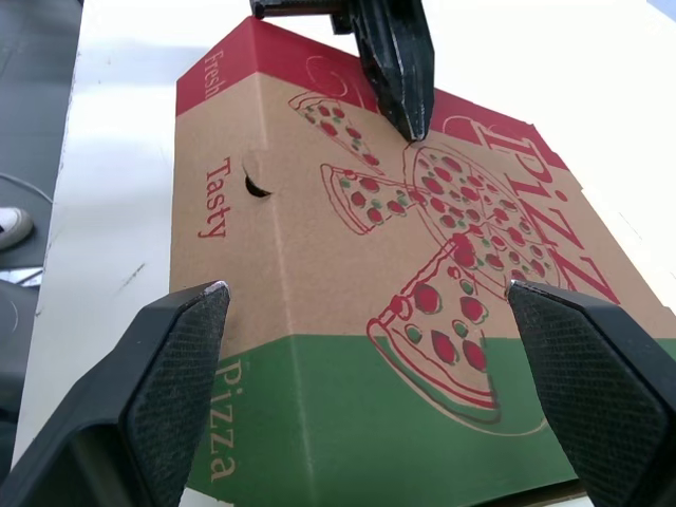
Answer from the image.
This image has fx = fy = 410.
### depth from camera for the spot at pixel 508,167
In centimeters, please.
Approximately 23.4 cm.

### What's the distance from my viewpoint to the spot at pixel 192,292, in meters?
I'd say 0.088 m.

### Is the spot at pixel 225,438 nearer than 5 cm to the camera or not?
No.

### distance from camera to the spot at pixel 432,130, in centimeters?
It's about 21.8 cm away.

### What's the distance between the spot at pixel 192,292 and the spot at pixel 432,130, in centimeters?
~17.0 cm

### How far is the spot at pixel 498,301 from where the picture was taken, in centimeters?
Roughly 15.7 cm.

